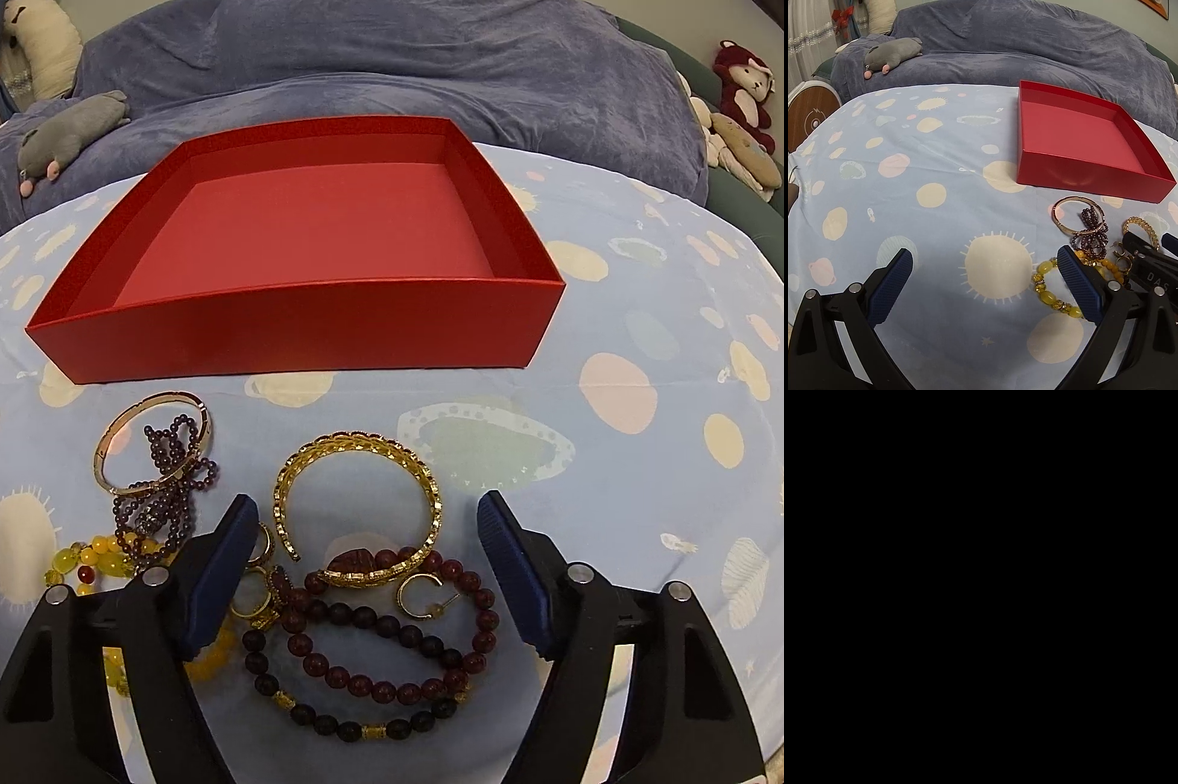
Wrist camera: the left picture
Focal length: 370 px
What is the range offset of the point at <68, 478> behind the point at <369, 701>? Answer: About 0.034 m
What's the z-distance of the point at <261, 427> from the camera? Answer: About 0.146 m
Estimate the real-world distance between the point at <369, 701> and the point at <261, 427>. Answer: About 0.113 m
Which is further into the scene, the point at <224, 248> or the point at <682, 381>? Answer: The point at <224, 248>
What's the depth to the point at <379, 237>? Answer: About 0.220 m
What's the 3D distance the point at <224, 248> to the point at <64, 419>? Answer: About 0.147 m
